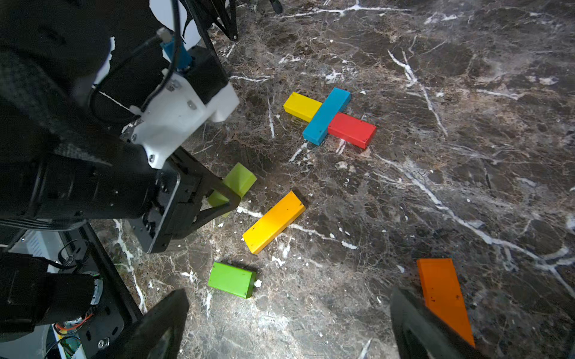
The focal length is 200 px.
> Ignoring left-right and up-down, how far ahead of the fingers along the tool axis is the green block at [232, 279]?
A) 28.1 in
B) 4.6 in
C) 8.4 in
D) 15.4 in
B) 4.6 in
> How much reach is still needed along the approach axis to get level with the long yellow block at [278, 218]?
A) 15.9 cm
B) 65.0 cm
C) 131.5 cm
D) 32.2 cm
A) 15.9 cm
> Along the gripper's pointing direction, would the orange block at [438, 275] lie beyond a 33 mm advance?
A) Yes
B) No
A) Yes
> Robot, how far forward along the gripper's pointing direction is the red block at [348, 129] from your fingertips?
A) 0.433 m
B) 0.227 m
B) 0.227 m
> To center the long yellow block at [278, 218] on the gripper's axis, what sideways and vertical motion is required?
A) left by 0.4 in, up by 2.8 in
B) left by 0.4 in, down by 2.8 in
B) left by 0.4 in, down by 2.8 in
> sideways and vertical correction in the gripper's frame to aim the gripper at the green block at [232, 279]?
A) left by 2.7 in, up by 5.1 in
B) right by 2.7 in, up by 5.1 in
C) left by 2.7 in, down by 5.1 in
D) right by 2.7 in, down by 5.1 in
C) left by 2.7 in, down by 5.1 in
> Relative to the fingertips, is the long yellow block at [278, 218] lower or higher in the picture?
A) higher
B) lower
A) higher
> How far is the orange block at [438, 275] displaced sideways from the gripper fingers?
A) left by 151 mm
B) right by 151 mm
B) right by 151 mm
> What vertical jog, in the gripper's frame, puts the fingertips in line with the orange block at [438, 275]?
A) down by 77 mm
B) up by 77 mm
A) down by 77 mm
